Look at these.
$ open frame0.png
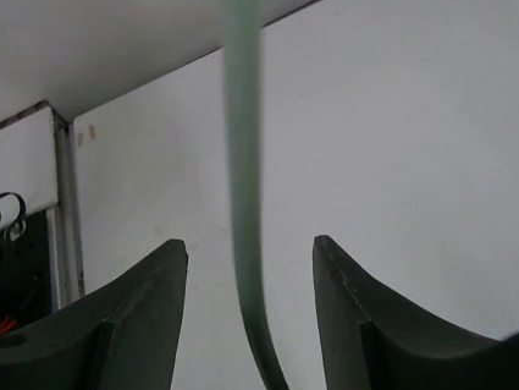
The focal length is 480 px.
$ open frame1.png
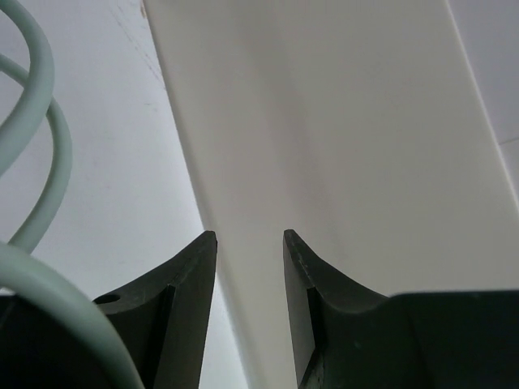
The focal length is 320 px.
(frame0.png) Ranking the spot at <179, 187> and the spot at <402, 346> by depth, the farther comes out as the spot at <179, 187>.
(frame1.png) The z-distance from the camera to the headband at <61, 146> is 48.5 centimetres.
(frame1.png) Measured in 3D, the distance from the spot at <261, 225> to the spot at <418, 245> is 28.8 centimetres.
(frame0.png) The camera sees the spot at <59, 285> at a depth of 51.0 centimetres.
